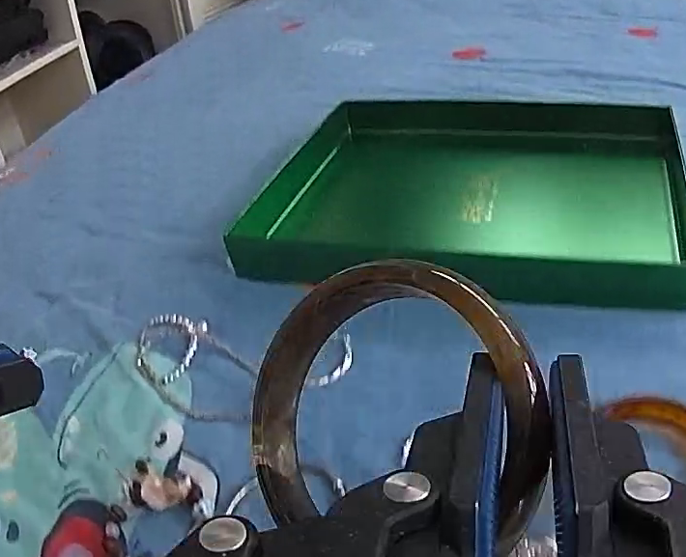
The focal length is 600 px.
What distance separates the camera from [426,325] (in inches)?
13.31

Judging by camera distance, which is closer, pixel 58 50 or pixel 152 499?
pixel 152 499

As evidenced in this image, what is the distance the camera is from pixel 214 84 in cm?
76.6

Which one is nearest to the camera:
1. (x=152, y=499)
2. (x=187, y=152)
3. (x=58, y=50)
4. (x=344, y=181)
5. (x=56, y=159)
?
(x=152, y=499)

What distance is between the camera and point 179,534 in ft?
0.916

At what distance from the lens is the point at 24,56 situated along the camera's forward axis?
1254mm

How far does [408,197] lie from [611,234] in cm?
15.5

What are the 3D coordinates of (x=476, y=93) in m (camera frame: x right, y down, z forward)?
(0.133, -0.190, 0.580)

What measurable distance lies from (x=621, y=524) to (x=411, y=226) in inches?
13.94

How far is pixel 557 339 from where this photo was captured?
0.305 metres

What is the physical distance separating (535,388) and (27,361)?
19.7cm

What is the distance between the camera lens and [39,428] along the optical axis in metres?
0.353

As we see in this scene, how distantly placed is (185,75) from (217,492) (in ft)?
2.260

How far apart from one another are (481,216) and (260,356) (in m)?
0.181

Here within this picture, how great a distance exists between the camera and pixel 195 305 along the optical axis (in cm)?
40.1

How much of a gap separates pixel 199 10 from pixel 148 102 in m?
0.924

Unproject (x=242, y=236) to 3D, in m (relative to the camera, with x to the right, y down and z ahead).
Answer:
(-0.067, -0.026, 0.387)

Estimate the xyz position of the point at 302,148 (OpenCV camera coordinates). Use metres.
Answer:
(-0.035, -0.104, 0.479)

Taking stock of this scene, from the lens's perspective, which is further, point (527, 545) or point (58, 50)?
point (58, 50)

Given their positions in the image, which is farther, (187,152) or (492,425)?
(187,152)

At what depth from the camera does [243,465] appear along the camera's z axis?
0.986 feet

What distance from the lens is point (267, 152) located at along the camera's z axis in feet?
1.833

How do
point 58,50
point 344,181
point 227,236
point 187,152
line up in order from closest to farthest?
point 227,236
point 344,181
point 187,152
point 58,50
